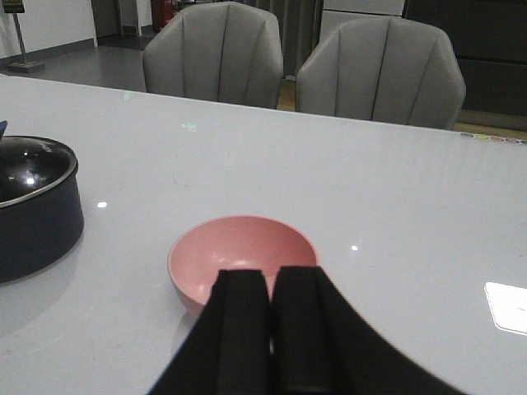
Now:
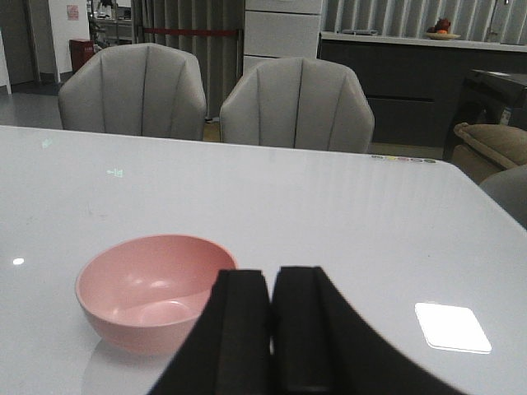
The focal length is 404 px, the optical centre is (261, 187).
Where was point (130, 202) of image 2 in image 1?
[210, 173]
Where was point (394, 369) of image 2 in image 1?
on the gripper
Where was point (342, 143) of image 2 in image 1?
[426, 114]
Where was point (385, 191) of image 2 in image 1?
[475, 176]
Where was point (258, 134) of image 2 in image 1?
[335, 101]
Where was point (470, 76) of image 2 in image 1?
out of view
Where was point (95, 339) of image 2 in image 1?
[181, 310]
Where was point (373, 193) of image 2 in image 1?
[460, 178]
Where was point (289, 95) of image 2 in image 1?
[372, 59]
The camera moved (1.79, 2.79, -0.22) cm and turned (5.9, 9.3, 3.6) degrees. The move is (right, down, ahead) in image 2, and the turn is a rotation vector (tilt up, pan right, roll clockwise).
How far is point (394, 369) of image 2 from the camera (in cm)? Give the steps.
Match in image 1: it moves with the camera, so can't triangulate
Depth by eye ≈ 7.0 cm
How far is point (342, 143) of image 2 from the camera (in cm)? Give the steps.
Match in image 1: (426, 114)
Lens distortion: small
With the camera's turn undone = (426, 114) rotated by (-5.9, -9.3, -3.6) degrees = (349, 151)
Parallax in y = 151 − 143 = 8 px, too small to triangulate
Depth by eye ≈ 127.5 cm
